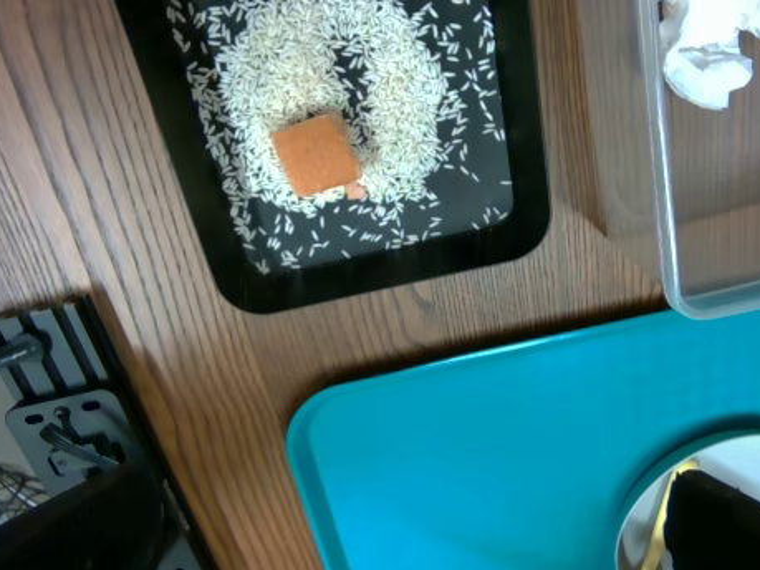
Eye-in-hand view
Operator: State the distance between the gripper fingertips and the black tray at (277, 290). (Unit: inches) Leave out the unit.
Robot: 9.7
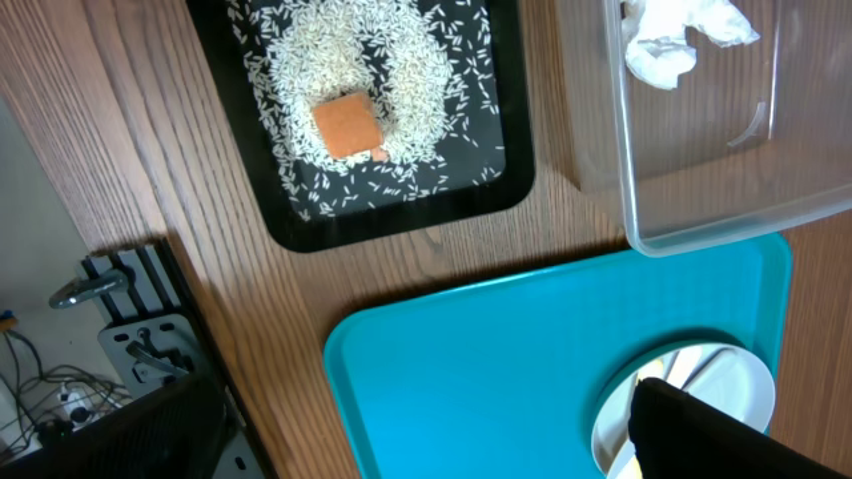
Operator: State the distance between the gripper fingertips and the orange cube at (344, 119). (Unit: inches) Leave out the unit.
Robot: 8.8
